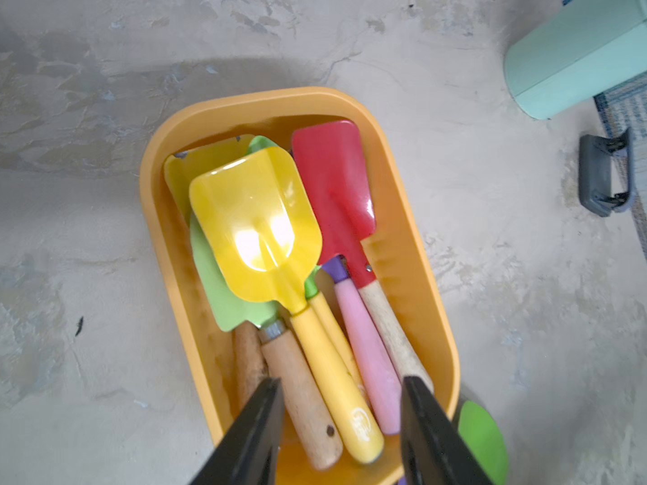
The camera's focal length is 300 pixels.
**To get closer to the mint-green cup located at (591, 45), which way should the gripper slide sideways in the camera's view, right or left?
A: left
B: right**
B

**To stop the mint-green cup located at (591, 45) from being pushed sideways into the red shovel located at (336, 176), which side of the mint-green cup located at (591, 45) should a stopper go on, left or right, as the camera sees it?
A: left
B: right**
A

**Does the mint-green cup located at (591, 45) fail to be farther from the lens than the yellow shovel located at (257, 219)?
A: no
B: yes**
A

